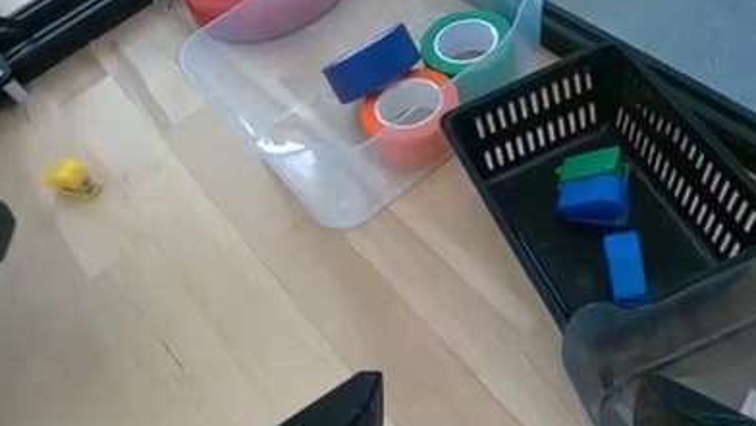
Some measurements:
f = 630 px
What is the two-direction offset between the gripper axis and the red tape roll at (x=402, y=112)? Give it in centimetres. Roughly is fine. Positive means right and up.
[-5, +2]
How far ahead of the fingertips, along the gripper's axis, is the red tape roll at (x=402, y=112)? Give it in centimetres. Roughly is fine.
32
